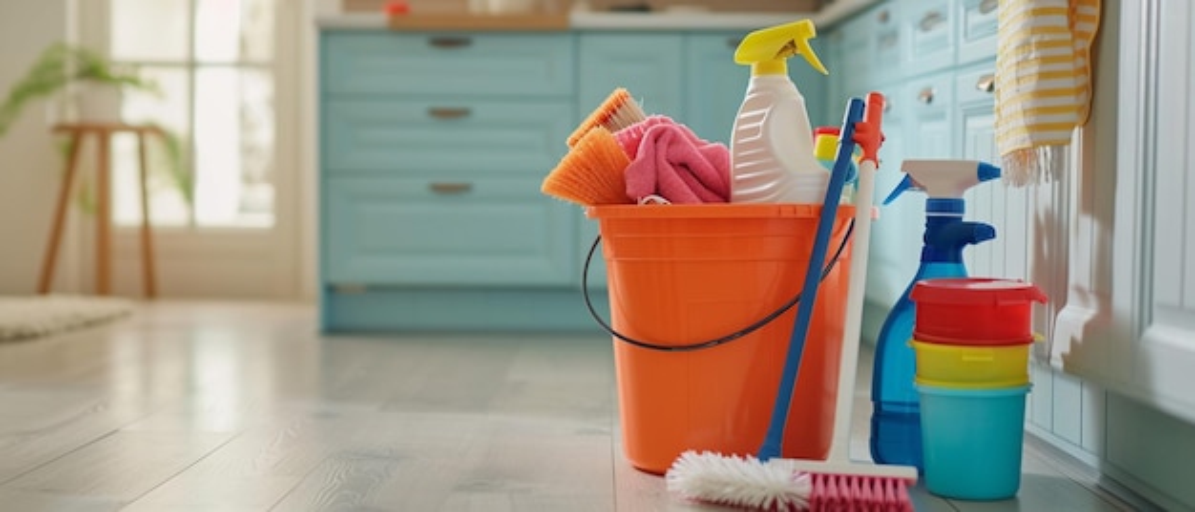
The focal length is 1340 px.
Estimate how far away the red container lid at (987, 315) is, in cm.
161.4
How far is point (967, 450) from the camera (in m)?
1.614
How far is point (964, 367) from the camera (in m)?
1.604
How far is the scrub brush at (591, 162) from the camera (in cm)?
172.7
